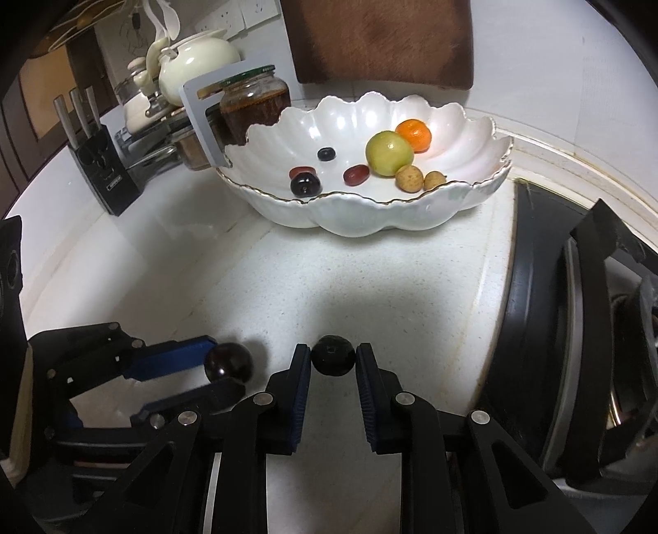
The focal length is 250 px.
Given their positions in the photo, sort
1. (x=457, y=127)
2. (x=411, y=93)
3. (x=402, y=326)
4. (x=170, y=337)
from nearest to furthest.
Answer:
(x=402, y=326)
(x=170, y=337)
(x=457, y=127)
(x=411, y=93)

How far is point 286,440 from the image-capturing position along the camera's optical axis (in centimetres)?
6.5

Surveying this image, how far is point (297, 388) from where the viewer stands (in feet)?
0.287

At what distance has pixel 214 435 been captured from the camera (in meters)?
0.063

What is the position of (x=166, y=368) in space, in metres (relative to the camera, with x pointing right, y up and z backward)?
(-0.091, -0.047, -0.112)

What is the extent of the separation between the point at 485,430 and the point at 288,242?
7.76 inches

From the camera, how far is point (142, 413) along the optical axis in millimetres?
75

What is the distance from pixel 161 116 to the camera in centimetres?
34.9

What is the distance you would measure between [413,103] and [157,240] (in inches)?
15.34

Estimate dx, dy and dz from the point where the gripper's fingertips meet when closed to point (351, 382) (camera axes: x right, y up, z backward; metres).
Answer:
(0.009, -0.020, -0.007)

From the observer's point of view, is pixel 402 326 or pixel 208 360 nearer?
pixel 208 360

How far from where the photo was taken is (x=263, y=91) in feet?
0.830

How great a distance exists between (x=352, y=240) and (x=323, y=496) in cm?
18.2

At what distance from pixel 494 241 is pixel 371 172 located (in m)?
0.143

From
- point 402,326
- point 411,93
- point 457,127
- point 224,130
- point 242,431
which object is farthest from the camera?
point 224,130

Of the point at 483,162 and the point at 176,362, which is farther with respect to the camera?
the point at 483,162

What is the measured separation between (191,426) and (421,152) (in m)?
0.326

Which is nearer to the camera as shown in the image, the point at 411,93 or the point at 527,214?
the point at 527,214

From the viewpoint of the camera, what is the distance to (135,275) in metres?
0.243

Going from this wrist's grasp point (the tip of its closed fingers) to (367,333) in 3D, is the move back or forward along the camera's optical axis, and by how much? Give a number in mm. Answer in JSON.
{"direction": "forward", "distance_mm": 24}

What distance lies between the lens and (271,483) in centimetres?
10.4

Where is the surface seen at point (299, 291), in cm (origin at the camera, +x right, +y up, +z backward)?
(-2.4, -0.6, -18.3)

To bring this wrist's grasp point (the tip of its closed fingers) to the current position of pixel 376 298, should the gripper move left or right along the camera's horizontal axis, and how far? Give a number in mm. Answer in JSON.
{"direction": "right", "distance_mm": 29}

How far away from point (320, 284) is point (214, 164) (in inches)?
11.72

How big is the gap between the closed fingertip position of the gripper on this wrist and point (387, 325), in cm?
4.2

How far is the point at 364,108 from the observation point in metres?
0.292

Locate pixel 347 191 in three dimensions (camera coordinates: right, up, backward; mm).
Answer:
(15, 89, -236)
